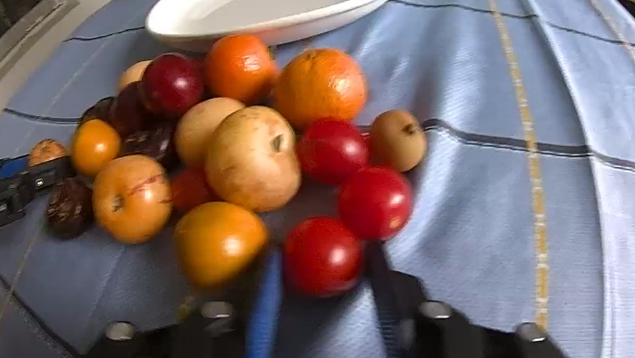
Would a 6 centimetres slot accommodate the red tomato at column 321, row 254 widthwise? Write 1 for yes and 0 for no.
1

Which is the more faraway one, the orange-yellow fruit at column 321, row 83 or the red tomato at column 321, row 254?
orange-yellow fruit

